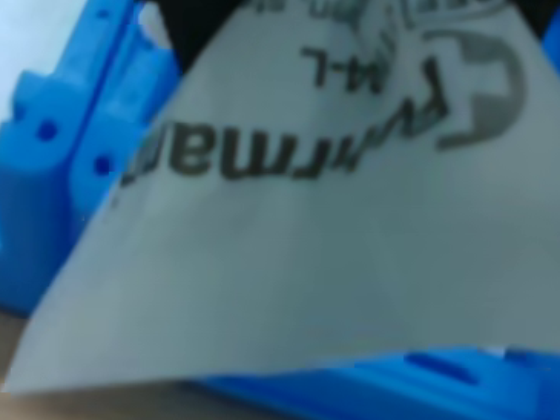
what depth is the surface at (244, 413) at
I need it in inches. The depth is 12 inches.
Which lies at a shorter distance from the camera: the surface at (559, 31) or the surface at (111, 97)? The surface at (111, 97) is closer to the camera.
How far apart are the surface at (111, 97) and the surface at (244, 413) in real space, point to point? I need it in inches. The distance is about 5 inches.
The surface at (220, 408) is how far from the camera? I need it in inches. Somewhere near 12 inches.
Depth of the surface at (551, 417) from the viewer? I need it in inches. Its depth is about 9 inches.
Range to the surface at (132, 51)? I need it in inches. Estimated at 9 inches.
Find out if the surface at (40, 86) is farther than 4.8 inches from the camera Yes
